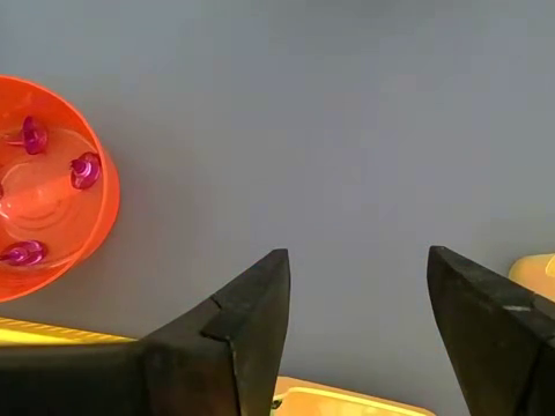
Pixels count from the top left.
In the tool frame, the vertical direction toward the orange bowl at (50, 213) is down.
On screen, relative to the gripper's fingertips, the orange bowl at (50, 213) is higher.
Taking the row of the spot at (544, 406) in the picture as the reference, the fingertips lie above it.
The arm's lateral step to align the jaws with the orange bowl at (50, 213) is 0.18 m left.
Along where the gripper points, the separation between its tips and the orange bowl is 0.12 m.
